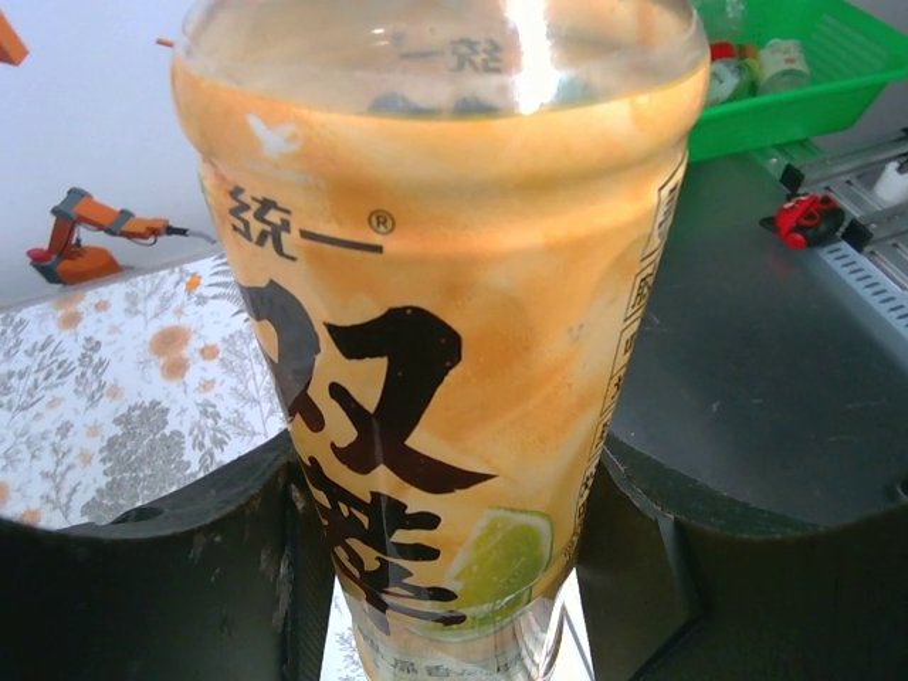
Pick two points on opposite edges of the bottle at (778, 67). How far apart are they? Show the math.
Actual size ≈ 6.2 cm
Edges: (761, 67), (807, 67)
Size in pixels = 807 - 761 = 46 px
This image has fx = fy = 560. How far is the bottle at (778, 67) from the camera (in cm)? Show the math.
Depth = focal length * actual size / size in pixels = 560 * 6.2 / 46 = 75.5 cm
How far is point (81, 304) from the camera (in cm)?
67.2
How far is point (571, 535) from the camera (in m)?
0.10
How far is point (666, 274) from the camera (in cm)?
61.9
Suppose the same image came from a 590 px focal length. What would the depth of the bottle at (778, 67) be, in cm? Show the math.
Depth = focal length * actual size / size in pixels = 590 * 6.2 / 46 = 79.5 cm
